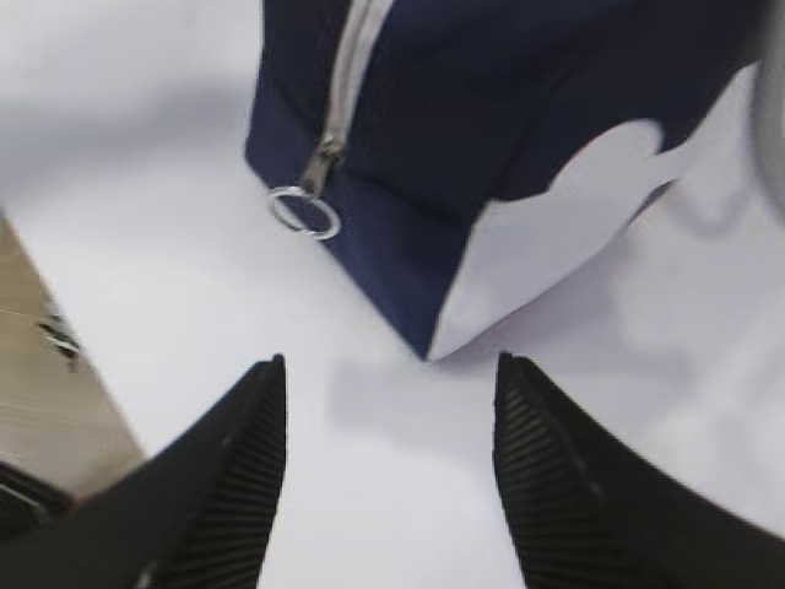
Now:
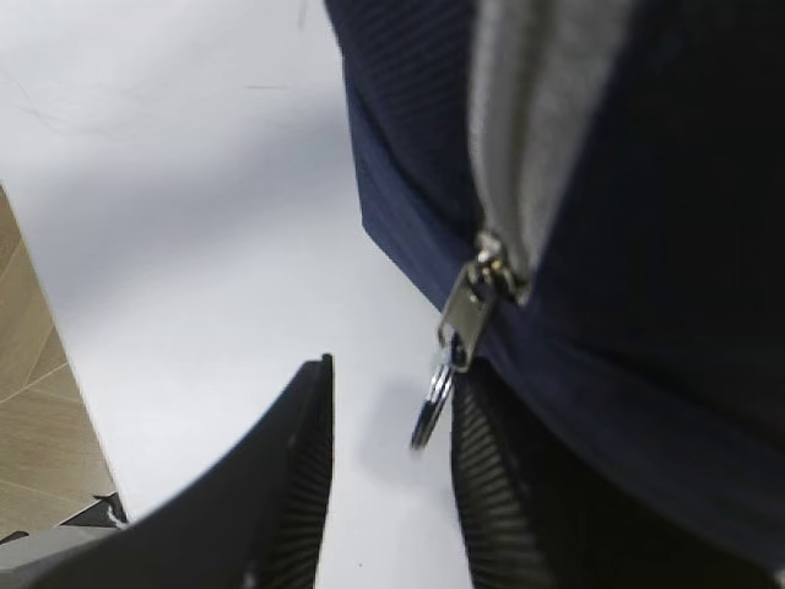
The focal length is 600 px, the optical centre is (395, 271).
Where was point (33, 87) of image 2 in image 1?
out of view
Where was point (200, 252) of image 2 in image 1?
[114, 183]
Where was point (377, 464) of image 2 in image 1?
[247, 315]
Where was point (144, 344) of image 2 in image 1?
[73, 241]
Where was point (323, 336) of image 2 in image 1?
[209, 241]
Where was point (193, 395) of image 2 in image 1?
[114, 274]
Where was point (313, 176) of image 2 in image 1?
[200, 139]
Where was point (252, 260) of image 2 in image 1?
[155, 191]
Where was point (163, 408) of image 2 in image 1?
[91, 281]
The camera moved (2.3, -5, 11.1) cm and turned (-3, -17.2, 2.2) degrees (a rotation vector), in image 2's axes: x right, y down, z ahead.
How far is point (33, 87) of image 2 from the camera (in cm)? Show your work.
Same point in image 1: out of view, so can't triangulate
Depth by eye ≈ 26.3 cm
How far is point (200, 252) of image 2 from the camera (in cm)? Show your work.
Same point in image 1: (114, 183)
Lens distortion: small
With the camera's turn undone = (114, 183) rotated by (3, 17.2, -2.2) degrees = (307, 166)
Parallax in x = 307 - 200 = 107 px
Pixels from centre = 307 - 395 = -88 px
Depth = (focal length * move right - pixels from centre * move ahead) / parallax = (600 * 2.3 - (-88) * 11.1) / 107 = (1380 - (-976.8)) / 107 = 2356.8 / 107 = 22.0 cm
